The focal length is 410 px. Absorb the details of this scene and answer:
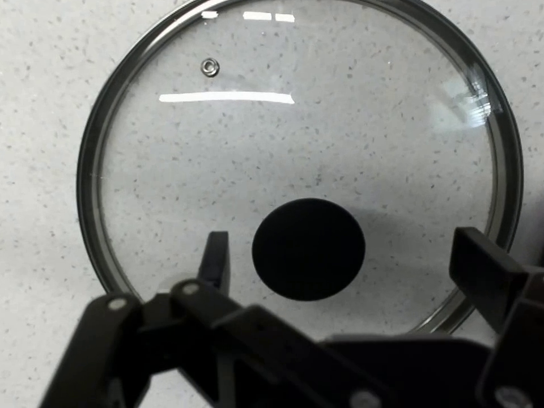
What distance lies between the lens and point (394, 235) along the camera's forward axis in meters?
0.284

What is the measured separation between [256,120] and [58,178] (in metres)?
0.134

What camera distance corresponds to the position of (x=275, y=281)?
0.219m

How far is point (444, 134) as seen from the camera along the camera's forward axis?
263mm

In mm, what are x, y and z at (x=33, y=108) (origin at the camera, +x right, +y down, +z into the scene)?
(-147, -59, 250)

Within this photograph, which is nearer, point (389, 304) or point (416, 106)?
point (416, 106)

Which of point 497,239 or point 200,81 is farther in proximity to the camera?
point 497,239

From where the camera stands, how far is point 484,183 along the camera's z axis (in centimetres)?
27.4

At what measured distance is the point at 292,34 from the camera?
0.241 metres

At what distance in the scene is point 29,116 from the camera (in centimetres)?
25.2

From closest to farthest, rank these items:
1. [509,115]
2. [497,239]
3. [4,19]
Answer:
1. [4,19]
2. [509,115]
3. [497,239]

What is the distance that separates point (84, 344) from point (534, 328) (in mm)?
96

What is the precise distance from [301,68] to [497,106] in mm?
123

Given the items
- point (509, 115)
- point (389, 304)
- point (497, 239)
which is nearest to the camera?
point (509, 115)

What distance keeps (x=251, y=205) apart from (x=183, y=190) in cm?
4.6

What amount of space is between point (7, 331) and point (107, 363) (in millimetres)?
279

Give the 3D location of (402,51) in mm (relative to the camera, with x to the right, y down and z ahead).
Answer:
(77, -90, 246)

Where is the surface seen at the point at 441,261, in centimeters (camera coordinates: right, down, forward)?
(11.8, 4.0, 29.2)

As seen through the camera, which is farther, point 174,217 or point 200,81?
point 174,217

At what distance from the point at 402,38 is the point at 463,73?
0.043 metres

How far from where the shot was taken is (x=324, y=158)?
0.872ft

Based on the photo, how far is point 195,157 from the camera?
263mm

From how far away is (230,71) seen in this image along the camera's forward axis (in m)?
0.247
